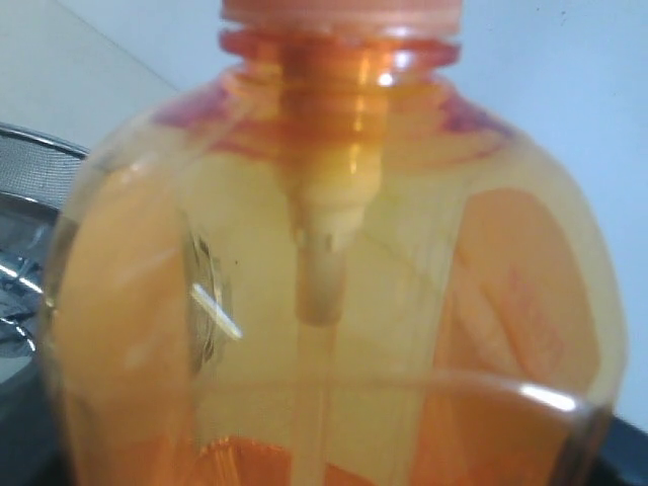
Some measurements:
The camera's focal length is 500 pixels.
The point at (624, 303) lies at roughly 44.4 centimeters from the camera.
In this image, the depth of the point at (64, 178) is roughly 26.9 centimeters.
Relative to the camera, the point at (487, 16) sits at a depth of 44.5 centimeters.
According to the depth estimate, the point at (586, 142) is 43.0 centimeters from the camera.
